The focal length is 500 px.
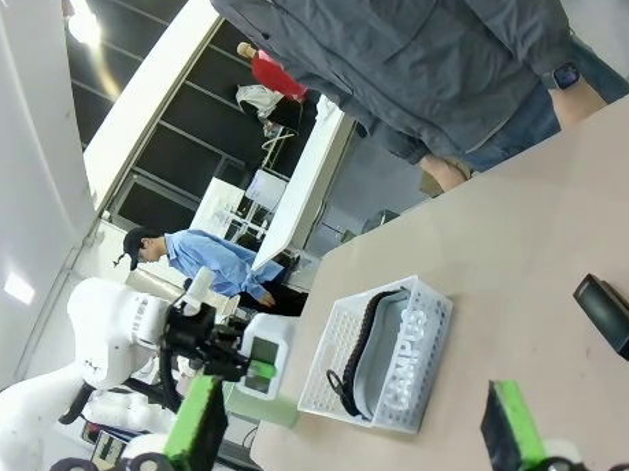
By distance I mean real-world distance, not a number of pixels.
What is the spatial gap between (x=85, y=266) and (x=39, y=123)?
320.7 centimetres

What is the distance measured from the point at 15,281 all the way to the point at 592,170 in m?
5.151

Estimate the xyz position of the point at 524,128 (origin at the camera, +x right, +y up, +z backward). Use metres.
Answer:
(0.340, 0.175, -0.753)

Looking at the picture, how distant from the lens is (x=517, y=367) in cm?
54.7

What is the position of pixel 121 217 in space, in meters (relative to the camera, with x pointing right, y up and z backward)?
(-2.675, 0.261, -6.583)

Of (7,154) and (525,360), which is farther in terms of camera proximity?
(7,154)

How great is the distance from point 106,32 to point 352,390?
6607mm

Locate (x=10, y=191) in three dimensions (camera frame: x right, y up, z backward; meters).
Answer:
(-2.470, 0.368, -3.547)

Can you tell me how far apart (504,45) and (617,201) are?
301 mm

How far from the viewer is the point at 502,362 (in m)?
0.582

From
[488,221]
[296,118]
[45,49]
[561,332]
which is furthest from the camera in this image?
[296,118]

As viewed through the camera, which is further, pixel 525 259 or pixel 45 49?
pixel 45 49

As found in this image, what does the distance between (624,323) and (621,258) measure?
11.8cm

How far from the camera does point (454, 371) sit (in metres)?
0.697

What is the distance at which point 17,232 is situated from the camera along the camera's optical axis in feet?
13.147

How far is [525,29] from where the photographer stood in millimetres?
563

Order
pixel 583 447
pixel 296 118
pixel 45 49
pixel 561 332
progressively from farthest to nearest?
1. pixel 296 118
2. pixel 45 49
3. pixel 561 332
4. pixel 583 447

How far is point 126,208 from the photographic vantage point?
6.580 metres

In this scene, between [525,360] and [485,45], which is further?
[485,45]

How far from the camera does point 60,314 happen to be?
595.6 cm

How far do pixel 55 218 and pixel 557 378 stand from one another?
18.130 ft

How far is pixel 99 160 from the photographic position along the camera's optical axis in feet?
20.226

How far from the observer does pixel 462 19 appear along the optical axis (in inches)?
24.93
